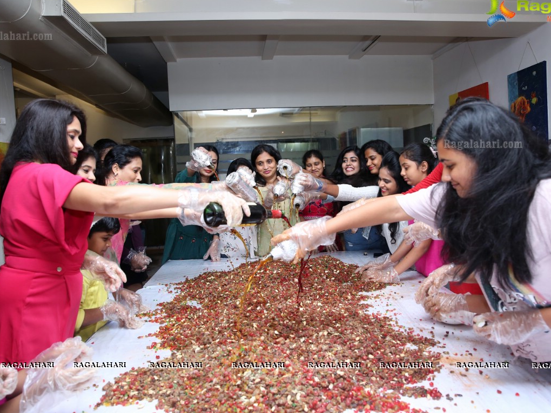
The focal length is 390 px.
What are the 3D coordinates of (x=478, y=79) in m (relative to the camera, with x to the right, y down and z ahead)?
(2.15, -1.35, 4.09)

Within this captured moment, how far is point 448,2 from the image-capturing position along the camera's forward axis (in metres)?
3.39

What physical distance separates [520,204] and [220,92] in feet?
14.2

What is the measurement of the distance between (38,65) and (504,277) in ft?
11.3

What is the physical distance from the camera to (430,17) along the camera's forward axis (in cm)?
319

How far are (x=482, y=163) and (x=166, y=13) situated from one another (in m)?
2.80

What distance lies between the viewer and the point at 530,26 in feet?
10.5

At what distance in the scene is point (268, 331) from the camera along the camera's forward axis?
1.56 meters

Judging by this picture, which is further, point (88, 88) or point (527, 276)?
point (88, 88)

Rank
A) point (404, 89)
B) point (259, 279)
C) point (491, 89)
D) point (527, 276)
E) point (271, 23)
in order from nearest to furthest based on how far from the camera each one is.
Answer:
point (527, 276) < point (259, 279) < point (271, 23) < point (491, 89) < point (404, 89)

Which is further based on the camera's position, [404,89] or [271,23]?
[404,89]

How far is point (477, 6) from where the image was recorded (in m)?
3.40

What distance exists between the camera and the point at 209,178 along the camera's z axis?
3971 millimetres

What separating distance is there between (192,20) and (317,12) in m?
0.98

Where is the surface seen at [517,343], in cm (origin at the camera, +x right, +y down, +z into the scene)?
(72, 41, 114)

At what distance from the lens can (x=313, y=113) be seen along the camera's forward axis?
5051 millimetres

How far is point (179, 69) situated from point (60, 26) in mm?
2282

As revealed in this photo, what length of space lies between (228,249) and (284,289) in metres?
1.03

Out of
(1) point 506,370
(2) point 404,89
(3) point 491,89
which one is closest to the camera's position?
(1) point 506,370

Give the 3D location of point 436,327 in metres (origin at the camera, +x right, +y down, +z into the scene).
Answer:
(0.66, 0.50, 1.58)

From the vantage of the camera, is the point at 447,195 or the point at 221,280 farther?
the point at 221,280

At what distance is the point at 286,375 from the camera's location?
1224mm

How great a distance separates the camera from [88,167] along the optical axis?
2219 mm
